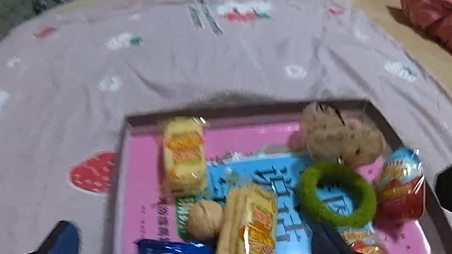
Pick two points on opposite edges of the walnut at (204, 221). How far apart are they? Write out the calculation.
True size: about 3.4 cm
Edge pixels: (199, 240), (210, 200)
Size in the image = sqrt((210 - 199)^2 + (240 - 200)^2) = 41 px
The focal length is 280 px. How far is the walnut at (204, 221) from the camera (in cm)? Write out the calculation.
Distance from the camera = focal length * true size / size in the image = 280 * 3.4 / 41 = 23.2 cm
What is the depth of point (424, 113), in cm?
33.3
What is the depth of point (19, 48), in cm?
51.7
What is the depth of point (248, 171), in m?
0.28
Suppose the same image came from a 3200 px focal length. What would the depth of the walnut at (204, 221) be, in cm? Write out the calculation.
Distance from the camera = focal length * true size / size in the image = 3200 * 3.4 / 41 = 265.4 cm
